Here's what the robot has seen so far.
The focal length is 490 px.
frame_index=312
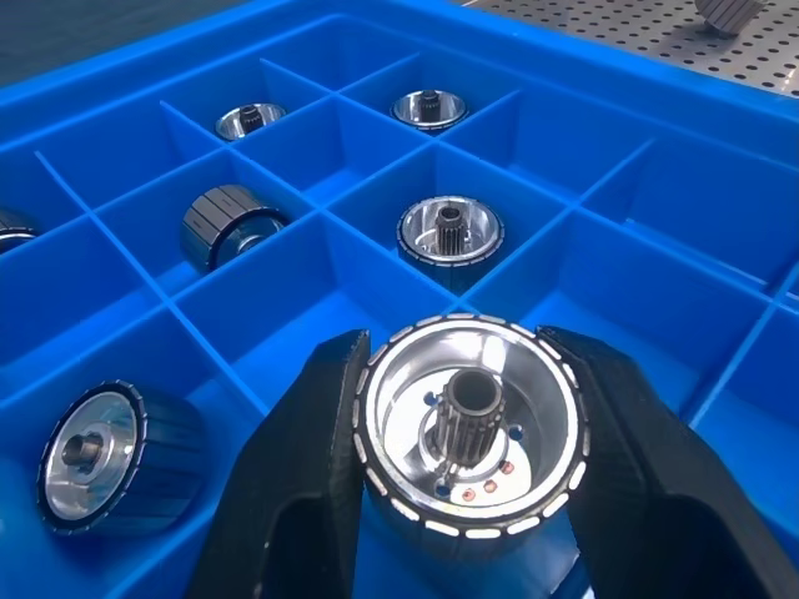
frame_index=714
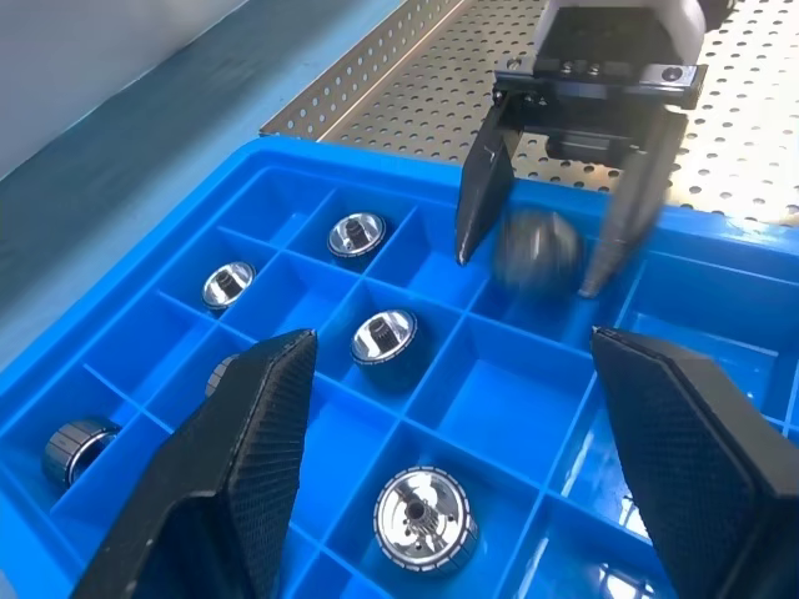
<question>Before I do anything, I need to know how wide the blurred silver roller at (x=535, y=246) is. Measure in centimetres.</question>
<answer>It's about 3.6 cm across.</answer>
